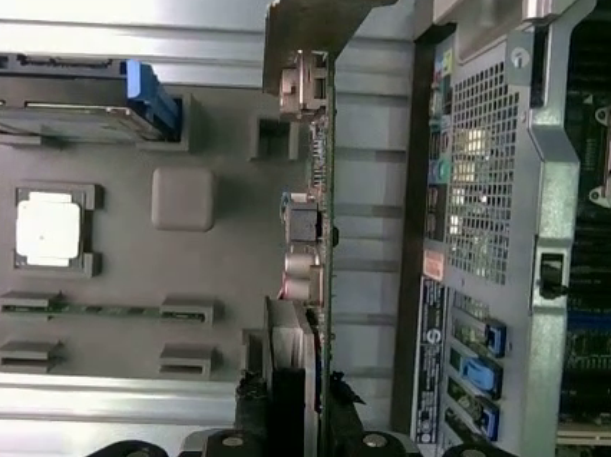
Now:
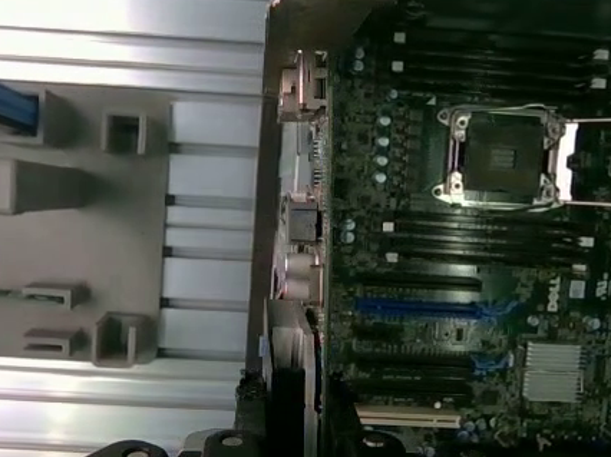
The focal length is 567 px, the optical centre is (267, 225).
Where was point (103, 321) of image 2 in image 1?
[248, 339]
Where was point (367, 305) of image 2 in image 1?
hidden
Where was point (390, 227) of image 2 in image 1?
hidden
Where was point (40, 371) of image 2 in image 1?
[170, 393]
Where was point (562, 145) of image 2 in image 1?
out of view
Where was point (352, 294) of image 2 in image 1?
hidden
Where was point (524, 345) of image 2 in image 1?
out of view
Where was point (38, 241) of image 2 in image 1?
[168, 254]
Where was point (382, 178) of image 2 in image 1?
hidden
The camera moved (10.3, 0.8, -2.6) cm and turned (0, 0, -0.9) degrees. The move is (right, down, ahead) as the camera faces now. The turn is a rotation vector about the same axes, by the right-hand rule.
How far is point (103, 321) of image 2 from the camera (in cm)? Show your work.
Match in image 1: (248, 339)
Lens distortion: small
Corrected for the turn = (248, 339) rotated by (0, 0, 0.9) degrees = (246, 339)
Parallax in x = 246 - 103 = 143 px
Pixels from centre = 246 - 267 = -21 px
Depth = (focal length * move right - pixels from centre * move ahead) / parallax = (567 * 10.3 - (-21) * (-2.6)) / 143 = (5840.1 - 54.6) / 143 = 5785.5 / 143 = 40.5 cm
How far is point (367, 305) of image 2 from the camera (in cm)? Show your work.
Match in image 1: hidden, so can't triangulate
Estimated depth ~ 42.0 cm
